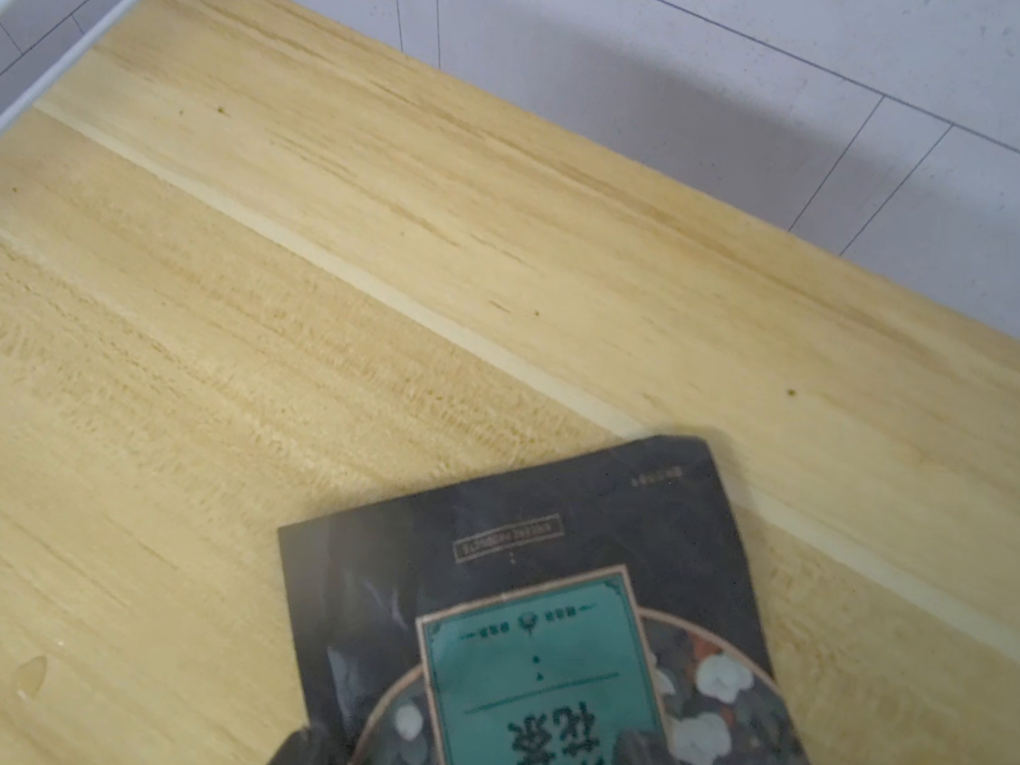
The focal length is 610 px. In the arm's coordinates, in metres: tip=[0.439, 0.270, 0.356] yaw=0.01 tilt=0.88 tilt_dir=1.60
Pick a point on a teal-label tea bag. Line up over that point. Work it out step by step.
Teal-label tea bag: at (534, 663)
Where the gripper would land: (472, 758)
Offset right in the image ≈ 0.010 m
Offset up in the image ≈ 0.013 m
Image right, in the arm's axes = (cos(yaw), sin(yaw)) = (cos(0.01), sin(0.01)) = (1.000, 0.010)
Image up, in the arm's axes = (-sin(yaw), cos(yaw)) = (-0.010, 1.000)
Move = offset right · image right + offset up · image up = 0.010 · (1.000, 0.010) + 0.013 · (-0.010, 1.000) = (0.010, 0.013) m
Target = tip + move = (0.439, 0.270) + (0.010, 0.013) = (0.449, 0.283) m
Distance to move = √(0.010² + 0.013²) = 0.016 m
Already lined up (within 0.02 m)? 0.016 < 0.02, so yes
